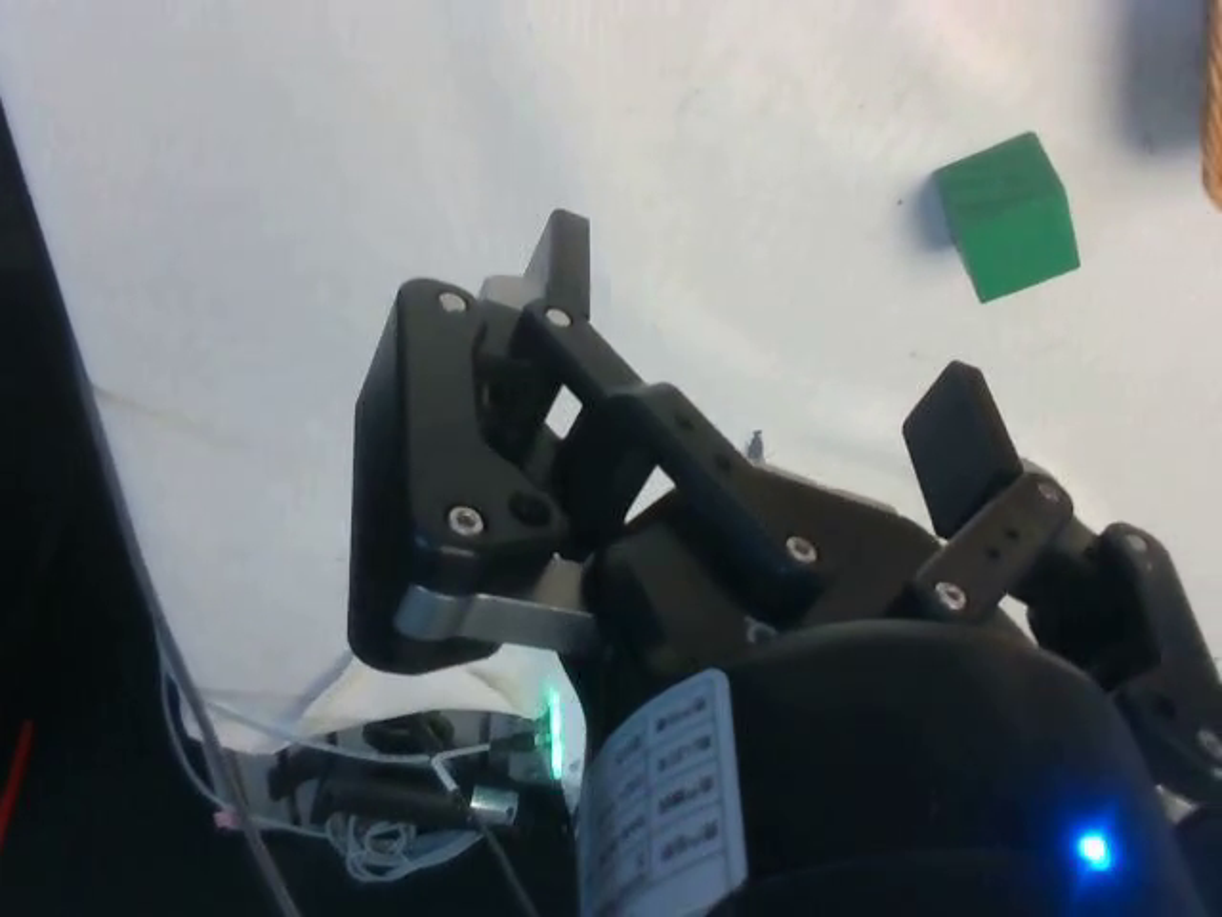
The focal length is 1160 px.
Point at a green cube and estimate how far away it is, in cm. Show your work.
Location: (1007, 218)
Endpoints: (984, 152), (1036, 283)
Size in the image = sqrt((1036 - 984)^2 + (283 - 152)^2) = 141 px
Physical size ≈ 6.8 cm
Distance from the camera = focal length * physical size / size in the image = 1160 * 6.8 / 141 = 55.9 cm
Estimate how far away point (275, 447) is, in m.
0.686
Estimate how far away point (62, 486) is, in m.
1.248
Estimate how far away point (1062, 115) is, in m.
0.555
